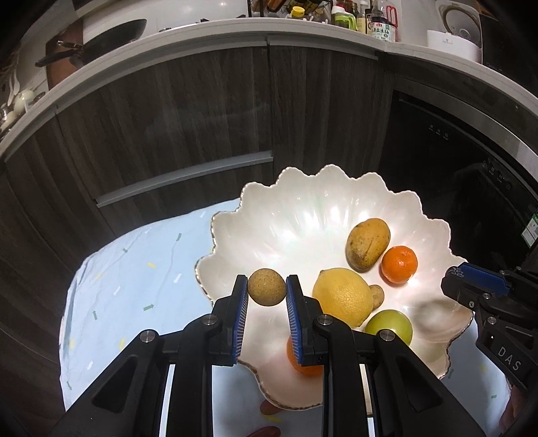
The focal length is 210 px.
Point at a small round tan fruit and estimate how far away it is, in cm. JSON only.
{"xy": [266, 285], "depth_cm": 10.7}
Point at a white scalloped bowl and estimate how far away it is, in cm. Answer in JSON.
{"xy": [292, 226], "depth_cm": 27.1}
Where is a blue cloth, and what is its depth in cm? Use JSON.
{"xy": [139, 282], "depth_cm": 23.0}
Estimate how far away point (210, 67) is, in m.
0.362
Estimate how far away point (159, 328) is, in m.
0.190
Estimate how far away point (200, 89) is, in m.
0.397
